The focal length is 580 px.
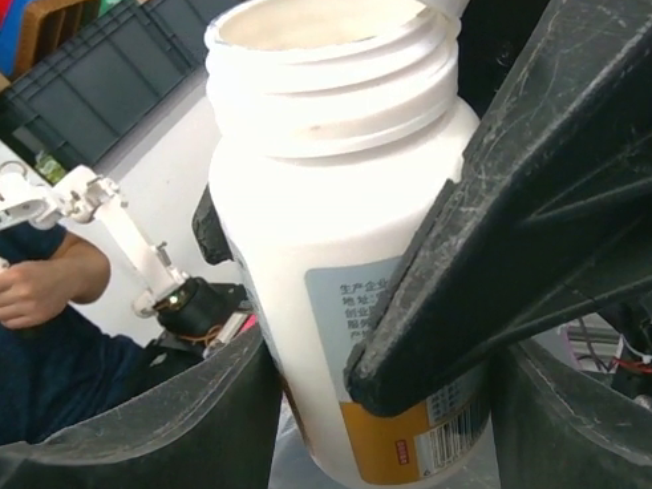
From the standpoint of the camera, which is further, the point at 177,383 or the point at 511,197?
the point at 177,383

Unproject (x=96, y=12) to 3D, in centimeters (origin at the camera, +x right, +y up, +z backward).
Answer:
(-83.2, 84.8, -222.0)

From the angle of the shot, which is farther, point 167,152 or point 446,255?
point 167,152

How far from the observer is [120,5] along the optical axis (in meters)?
2.25

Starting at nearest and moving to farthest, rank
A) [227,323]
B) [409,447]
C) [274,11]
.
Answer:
1. [274,11]
2. [409,447]
3. [227,323]

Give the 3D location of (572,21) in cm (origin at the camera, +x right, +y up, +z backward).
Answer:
(3.5, 3.2, -7.9)

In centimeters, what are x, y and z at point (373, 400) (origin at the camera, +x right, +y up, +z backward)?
(0.8, -2.4, -8.8)

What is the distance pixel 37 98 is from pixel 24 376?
138.6 cm

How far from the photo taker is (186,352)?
1.11 m

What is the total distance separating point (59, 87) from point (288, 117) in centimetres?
230.1

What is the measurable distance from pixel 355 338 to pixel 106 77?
2347 millimetres

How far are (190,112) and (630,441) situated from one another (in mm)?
2489

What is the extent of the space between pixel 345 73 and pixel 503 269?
0.04m

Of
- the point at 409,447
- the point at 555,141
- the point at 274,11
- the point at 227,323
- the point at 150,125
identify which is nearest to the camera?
the point at 555,141

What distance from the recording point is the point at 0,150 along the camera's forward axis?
195.4 cm

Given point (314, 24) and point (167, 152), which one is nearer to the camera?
point (314, 24)

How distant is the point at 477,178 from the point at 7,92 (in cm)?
227.7

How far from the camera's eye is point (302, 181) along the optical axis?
0.09m

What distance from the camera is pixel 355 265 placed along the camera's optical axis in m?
0.09

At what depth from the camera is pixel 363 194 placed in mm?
85

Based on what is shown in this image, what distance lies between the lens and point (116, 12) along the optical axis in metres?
2.24

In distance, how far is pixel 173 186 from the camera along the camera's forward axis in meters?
2.37

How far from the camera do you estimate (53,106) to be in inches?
83.32
